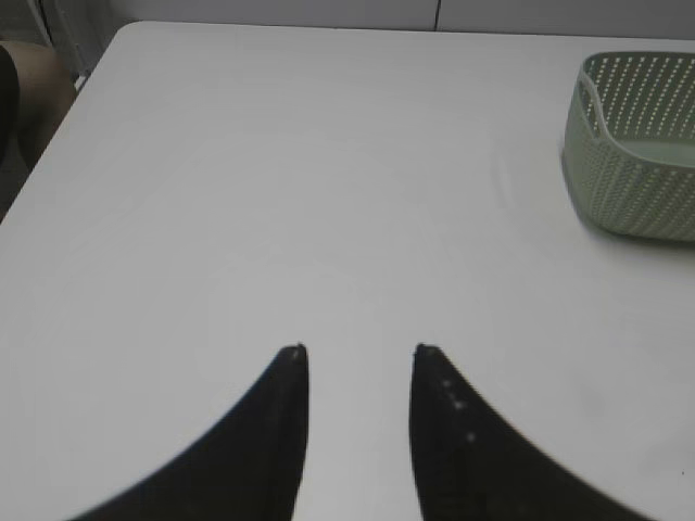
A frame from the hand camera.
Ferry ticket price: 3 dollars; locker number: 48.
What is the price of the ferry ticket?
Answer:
The ferry ticket costs 3 dollars.
From the camera, how far is the basket seen at (636,162)?
Answer:
Looks like 395 millimetres.
what's the real distance the basket seen at (636,162) to the spot at (395,140)
Answer:
It's about 224 millimetres.
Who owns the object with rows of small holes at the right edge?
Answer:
Can't tell from the photo
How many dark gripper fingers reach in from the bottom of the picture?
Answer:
There are two gripper fingers.
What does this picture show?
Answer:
A mostly empty white tabletop with a grey-green perforated basket at the right edge and dark gripper fingers at the bottom.
